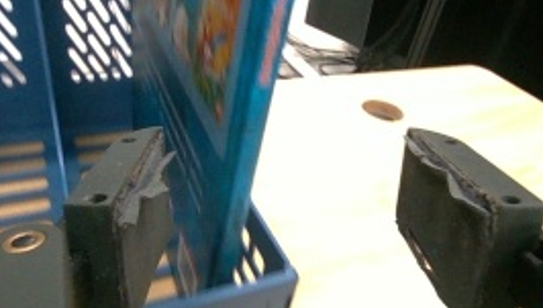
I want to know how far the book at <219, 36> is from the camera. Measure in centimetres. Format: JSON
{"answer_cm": 15.7}
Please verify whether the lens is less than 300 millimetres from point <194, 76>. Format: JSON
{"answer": true}
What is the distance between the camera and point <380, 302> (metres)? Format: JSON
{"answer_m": 0.291}
